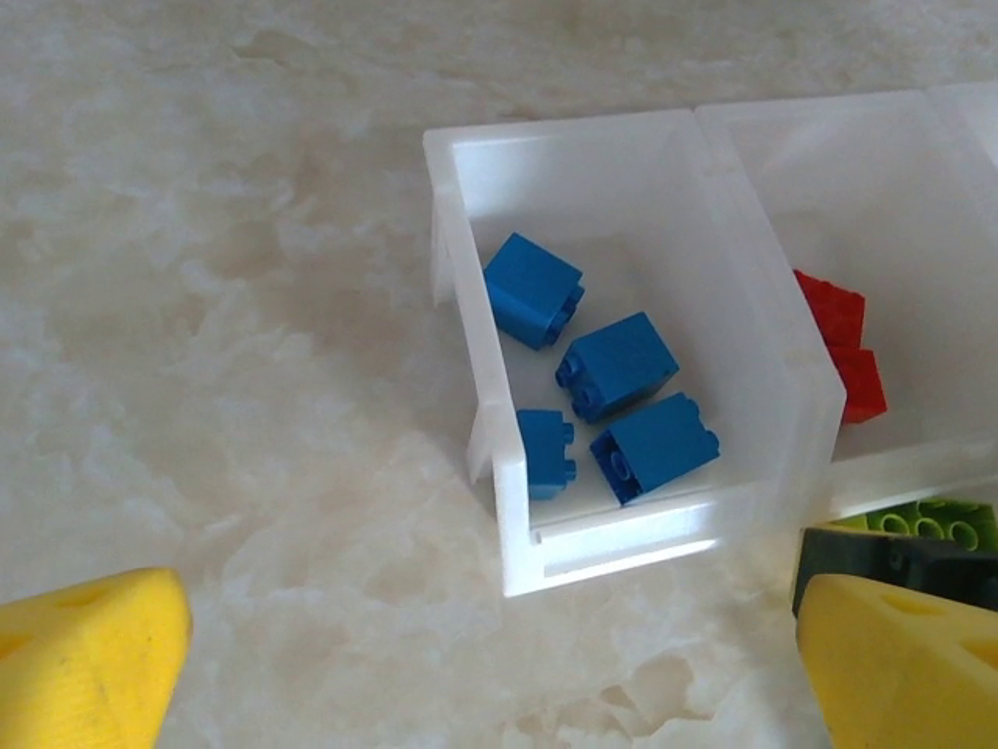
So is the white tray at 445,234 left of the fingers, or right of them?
left
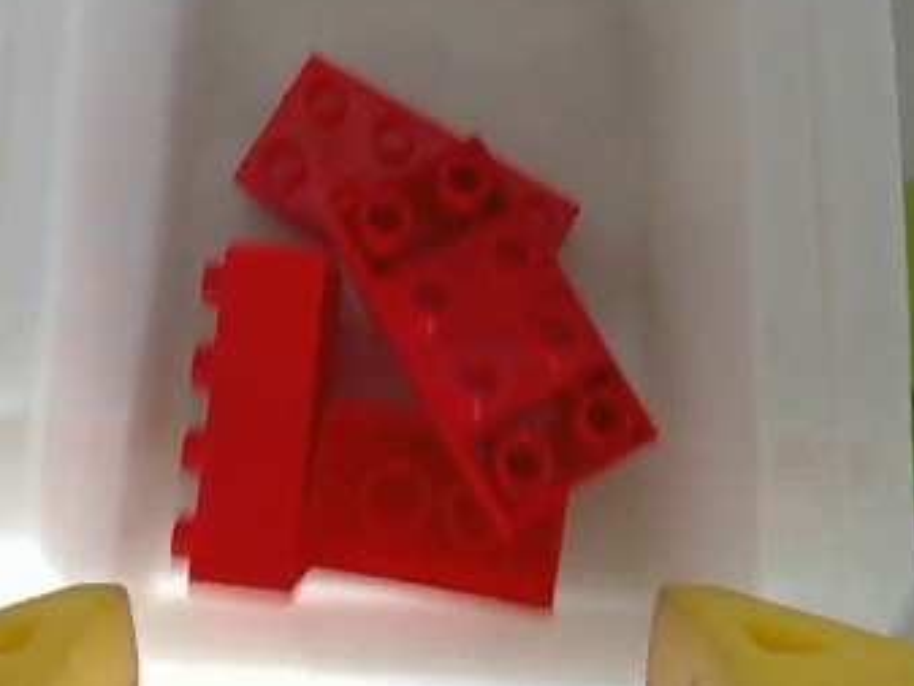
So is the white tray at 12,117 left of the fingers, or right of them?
left
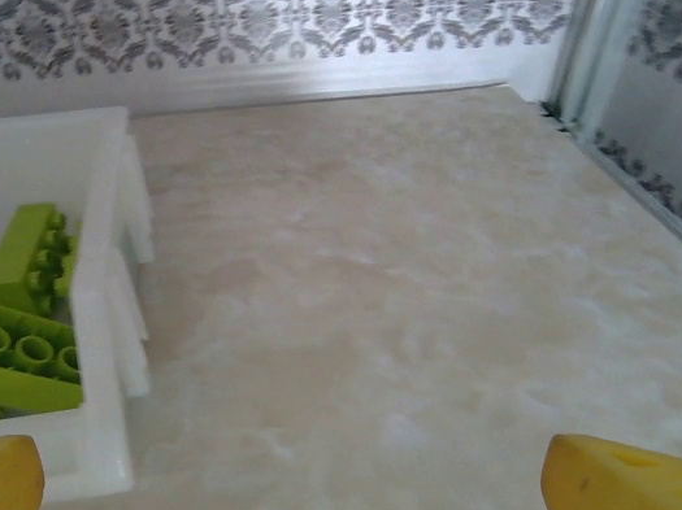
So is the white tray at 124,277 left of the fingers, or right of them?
left
